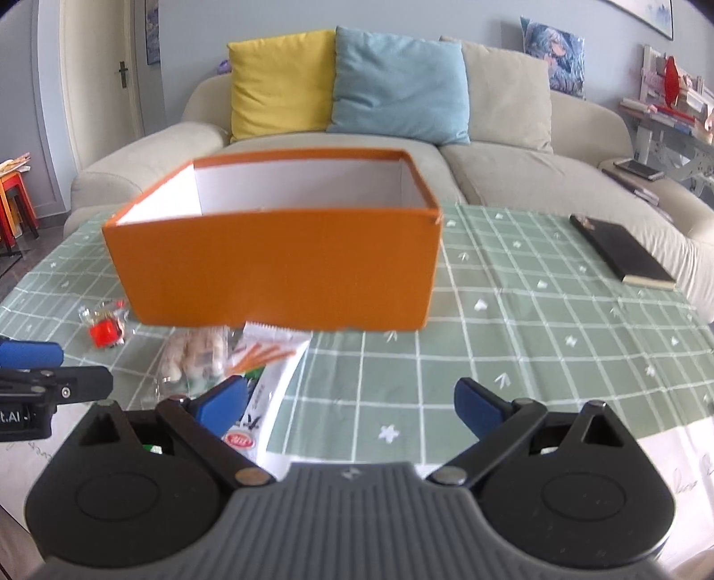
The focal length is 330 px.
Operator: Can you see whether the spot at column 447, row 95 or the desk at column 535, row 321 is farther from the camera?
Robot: spot at column 447, row 95
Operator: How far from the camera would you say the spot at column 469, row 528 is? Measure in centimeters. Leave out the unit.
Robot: 4.0
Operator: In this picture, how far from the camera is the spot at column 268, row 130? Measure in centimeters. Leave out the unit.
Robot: 98.5
